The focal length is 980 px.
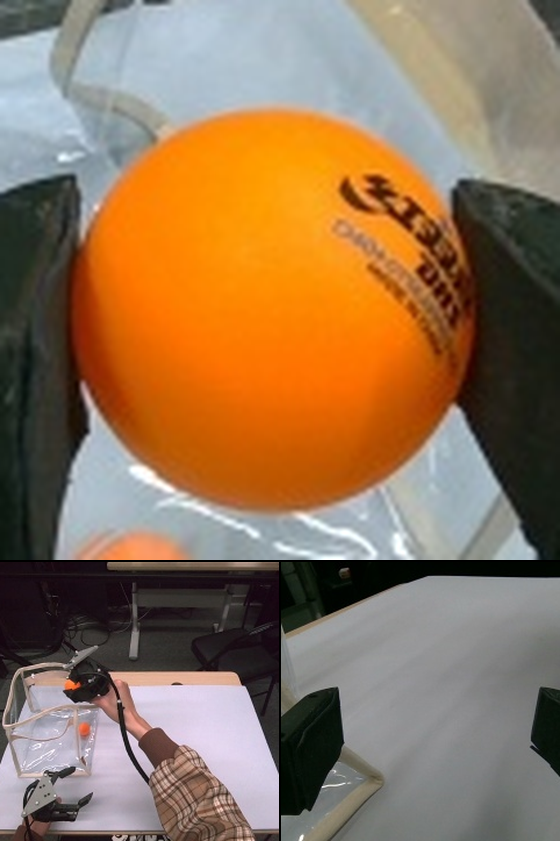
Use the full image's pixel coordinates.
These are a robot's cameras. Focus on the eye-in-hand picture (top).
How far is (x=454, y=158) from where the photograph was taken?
421 millimetres

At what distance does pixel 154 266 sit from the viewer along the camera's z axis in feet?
0.260

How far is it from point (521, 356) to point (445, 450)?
26.3 centimetres

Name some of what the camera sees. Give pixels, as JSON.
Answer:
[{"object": "orange ping-pong ball", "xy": [271, 310]}]

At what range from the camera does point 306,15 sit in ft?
1.464

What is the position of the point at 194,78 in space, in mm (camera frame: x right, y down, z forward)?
(-37, -86, 410)

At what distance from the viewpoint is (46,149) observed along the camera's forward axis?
0.372 metres

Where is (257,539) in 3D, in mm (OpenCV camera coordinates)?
(-8, 81, 316)

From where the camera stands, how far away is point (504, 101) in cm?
23.7

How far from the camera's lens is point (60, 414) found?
8.3cm

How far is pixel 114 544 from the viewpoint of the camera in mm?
272

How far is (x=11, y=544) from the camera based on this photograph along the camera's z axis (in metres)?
0.073
